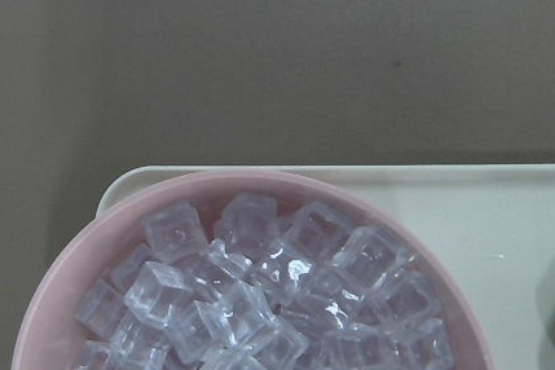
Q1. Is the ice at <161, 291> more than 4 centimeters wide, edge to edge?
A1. No.

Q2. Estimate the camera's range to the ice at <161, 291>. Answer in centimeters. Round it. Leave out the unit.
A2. 28

